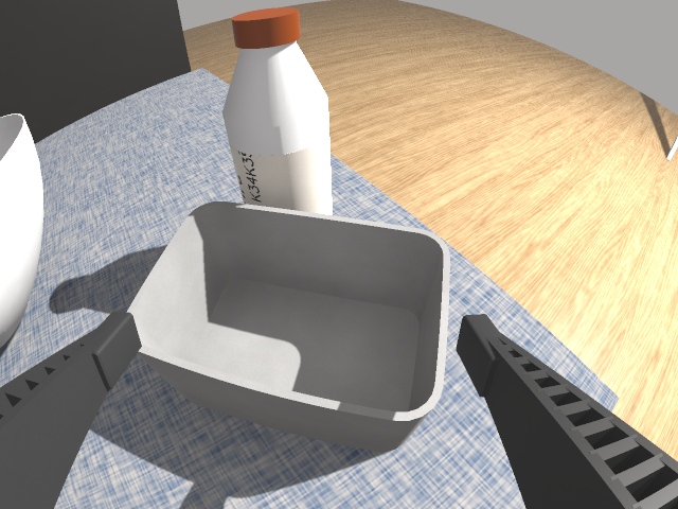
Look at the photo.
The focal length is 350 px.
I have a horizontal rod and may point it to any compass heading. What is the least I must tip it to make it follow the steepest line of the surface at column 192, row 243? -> About 90 degrees
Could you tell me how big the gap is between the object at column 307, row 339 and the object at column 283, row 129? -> About 0.008 m
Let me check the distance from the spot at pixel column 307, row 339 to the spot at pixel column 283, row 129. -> About 0.111 m
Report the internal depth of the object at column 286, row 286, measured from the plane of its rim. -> About 0.063 m
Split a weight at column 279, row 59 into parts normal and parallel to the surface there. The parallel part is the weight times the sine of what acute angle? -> About 66 degrees
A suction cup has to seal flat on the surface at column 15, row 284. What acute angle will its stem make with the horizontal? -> About 33 degrees
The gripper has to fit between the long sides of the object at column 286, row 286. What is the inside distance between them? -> About 0.081 m
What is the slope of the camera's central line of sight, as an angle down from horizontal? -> About 49 degrees
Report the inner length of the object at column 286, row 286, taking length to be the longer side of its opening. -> About 0.122 m
